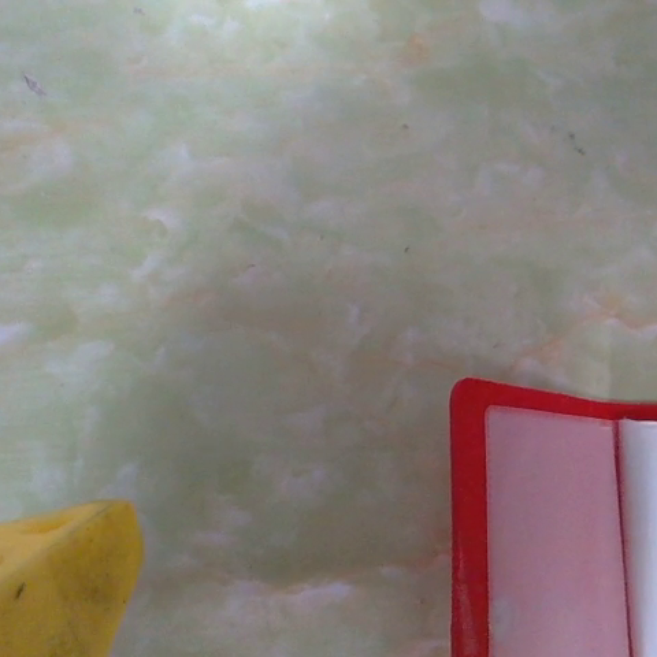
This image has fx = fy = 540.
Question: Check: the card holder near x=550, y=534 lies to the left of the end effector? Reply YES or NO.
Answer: NO

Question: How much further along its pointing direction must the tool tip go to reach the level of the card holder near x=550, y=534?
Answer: About 3.8 cm along the axis.

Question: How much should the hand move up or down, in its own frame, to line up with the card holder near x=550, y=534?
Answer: Move the gripper 5.4 cm down.

